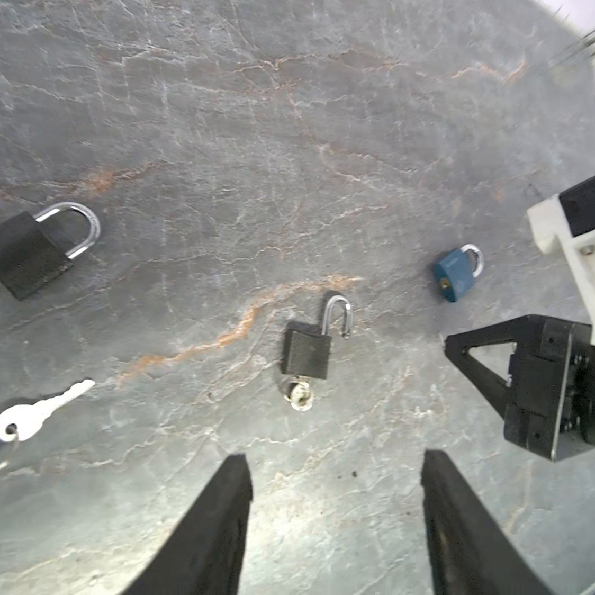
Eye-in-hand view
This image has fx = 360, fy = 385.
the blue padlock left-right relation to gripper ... Right.
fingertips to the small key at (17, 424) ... 16.8 centimeters.
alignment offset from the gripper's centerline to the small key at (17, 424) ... 14.8 centimeters to the left / 4.9 centimeters down.
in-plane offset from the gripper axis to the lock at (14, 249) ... 15.0 centimeters to the left / 2.0 centimeters up.
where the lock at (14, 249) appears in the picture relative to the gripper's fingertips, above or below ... Above.
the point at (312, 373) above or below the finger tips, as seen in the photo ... Above.
